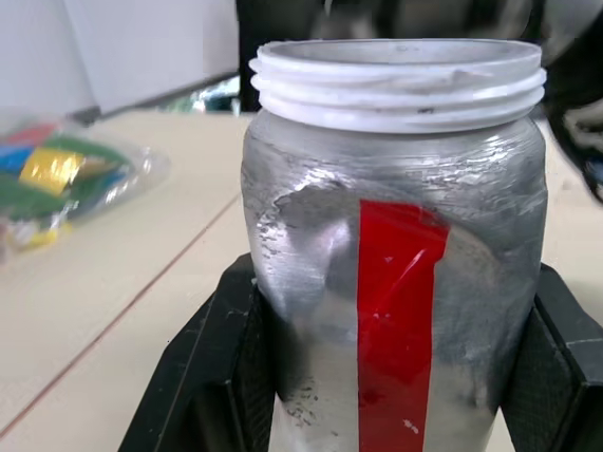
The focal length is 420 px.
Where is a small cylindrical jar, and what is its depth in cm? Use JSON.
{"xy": [396, 288], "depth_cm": 5.9}
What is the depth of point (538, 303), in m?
0.070
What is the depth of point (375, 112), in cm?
5.6
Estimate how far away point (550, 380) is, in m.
0.063
